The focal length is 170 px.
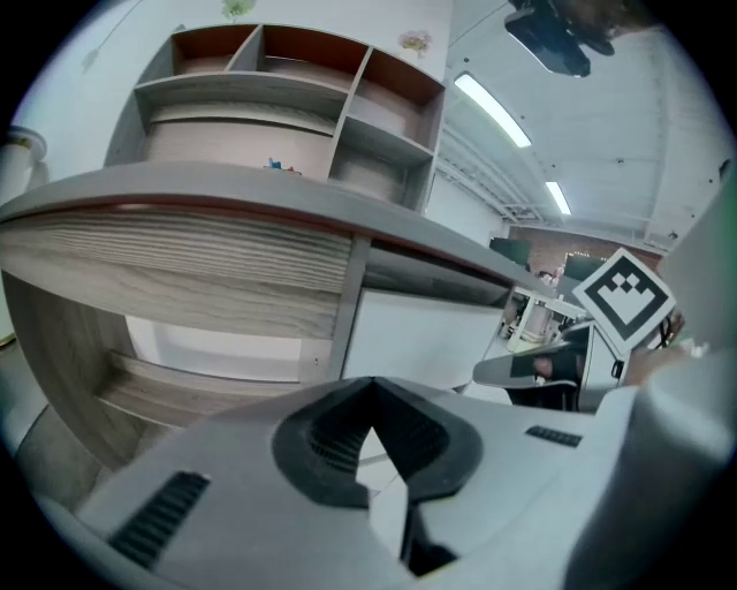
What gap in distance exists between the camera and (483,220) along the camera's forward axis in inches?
141.43

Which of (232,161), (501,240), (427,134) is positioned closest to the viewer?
(232,161)

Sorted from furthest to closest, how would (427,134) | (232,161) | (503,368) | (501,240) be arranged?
1. (501,240)
2. (427,134)
3. (232,161)
4. (503,368)

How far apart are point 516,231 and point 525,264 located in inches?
121.60

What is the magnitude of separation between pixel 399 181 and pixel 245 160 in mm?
425

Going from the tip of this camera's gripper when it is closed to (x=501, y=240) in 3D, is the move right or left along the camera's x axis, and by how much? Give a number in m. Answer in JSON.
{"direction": "right", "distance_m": 1.691}

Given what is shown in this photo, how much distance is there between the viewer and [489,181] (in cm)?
271.0

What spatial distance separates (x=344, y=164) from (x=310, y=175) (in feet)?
0.317

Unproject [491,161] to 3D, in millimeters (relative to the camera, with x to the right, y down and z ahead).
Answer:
(1976, -2172, 2130)

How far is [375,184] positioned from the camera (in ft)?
1.476

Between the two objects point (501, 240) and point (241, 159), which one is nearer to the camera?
point (241, 159)

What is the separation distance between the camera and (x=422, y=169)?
408 mm

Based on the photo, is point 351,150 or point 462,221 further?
point 462,221

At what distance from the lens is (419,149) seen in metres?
0.337

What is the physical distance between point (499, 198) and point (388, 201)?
4349 millimetres

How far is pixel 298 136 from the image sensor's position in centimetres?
34.0

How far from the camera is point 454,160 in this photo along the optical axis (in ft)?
8.485

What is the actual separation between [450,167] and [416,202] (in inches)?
134.68

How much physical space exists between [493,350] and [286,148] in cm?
224.7

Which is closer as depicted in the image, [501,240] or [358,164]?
[358,164]

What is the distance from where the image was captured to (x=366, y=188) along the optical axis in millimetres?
445

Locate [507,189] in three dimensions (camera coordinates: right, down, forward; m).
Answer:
(2.689, -2.058, 2.629)

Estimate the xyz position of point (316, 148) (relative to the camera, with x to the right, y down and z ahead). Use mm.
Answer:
(-141, -376, 363)

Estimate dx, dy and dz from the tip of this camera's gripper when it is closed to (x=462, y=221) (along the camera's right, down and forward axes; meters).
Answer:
(2.008, -1.642, 3.341)

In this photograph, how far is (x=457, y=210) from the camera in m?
3.347

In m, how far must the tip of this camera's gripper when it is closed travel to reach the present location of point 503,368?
0.113
